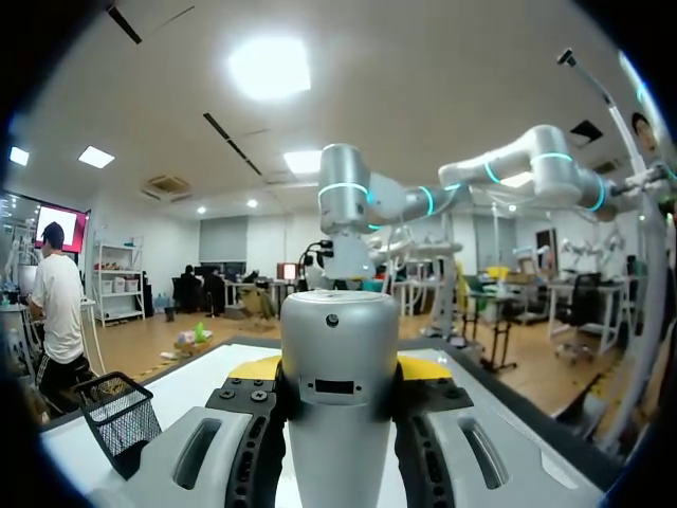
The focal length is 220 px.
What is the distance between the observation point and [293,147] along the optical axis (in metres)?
2.69

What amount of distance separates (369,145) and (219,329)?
3.72m

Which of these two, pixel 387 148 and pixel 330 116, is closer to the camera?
pixel 330 116

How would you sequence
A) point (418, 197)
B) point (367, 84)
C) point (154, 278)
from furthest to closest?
point (154, 278) > point (367, 84) > point (418, 197)

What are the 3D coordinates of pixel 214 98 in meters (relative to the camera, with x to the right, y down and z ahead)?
(-1.262, -1.586, 1.471)

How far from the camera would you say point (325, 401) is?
0.235 feet

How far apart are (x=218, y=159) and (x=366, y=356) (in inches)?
138.91

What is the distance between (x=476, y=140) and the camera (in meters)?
2.23

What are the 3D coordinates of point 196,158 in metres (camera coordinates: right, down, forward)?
(-2.138, -1.502, 2.475)

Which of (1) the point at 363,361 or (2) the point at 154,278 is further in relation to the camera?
(2) the point at 154,278

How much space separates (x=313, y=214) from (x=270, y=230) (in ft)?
3.57

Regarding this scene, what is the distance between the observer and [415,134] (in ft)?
7.80

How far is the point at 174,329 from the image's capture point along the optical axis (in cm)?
284.0

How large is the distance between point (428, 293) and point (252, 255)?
411.0 cm

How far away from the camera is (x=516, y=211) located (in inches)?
148.32

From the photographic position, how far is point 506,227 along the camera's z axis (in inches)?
152.87

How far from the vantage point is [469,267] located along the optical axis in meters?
4.11

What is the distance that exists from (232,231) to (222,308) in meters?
1.89

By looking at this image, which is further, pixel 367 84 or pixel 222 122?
pixel 222 122

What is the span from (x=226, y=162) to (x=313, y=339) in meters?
3.58

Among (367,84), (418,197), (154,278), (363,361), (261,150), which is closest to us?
(363,361)

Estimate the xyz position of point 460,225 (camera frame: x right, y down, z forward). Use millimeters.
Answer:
(2433, -749, 4190)

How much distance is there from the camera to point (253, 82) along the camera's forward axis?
1.34m
